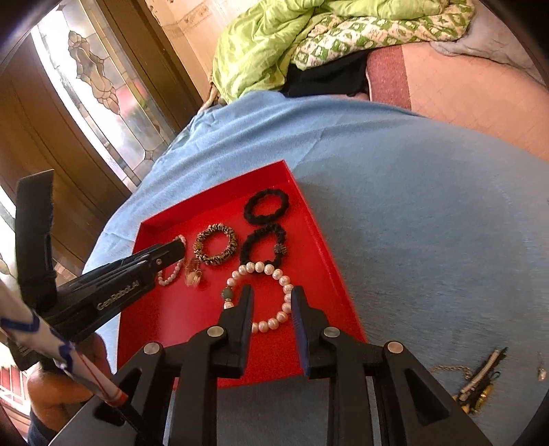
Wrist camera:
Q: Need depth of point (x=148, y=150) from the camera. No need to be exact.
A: 81 cm
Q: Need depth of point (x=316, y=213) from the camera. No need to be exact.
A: 24 cm
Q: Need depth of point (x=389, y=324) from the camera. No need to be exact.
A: 14 cm
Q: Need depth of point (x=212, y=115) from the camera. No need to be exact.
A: 54 cm
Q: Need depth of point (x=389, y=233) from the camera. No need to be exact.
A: 19 cm
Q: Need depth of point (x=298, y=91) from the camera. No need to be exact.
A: 46 cm
